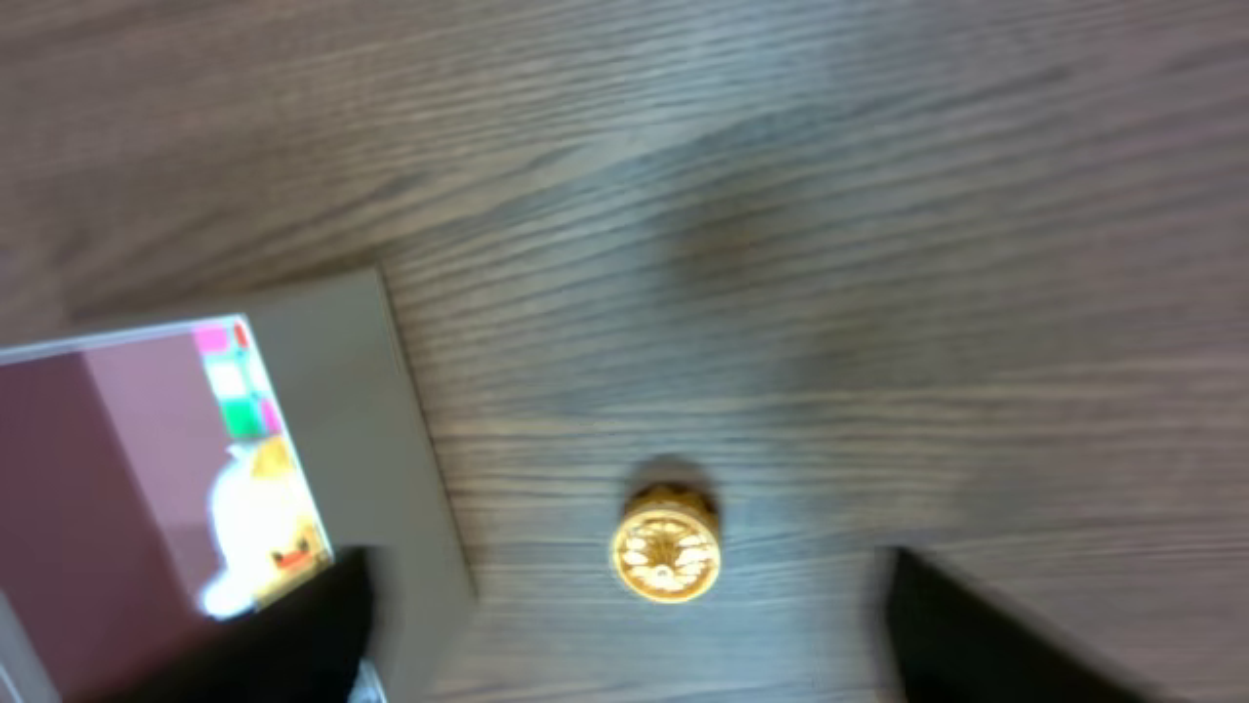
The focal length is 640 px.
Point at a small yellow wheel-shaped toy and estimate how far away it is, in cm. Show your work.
Position in the image: (666, 543)
Edges: (666, 487), (666, 602)
Apparent size = 602 - 487 = 115 px
Physical size ≈ 5.4 cm
Distance = focal length · physical size / apparent size = 640 · 5.4 / 115 = 30.1 cm
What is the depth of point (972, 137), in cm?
24.2
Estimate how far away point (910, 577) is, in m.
0.082
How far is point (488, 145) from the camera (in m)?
0.274
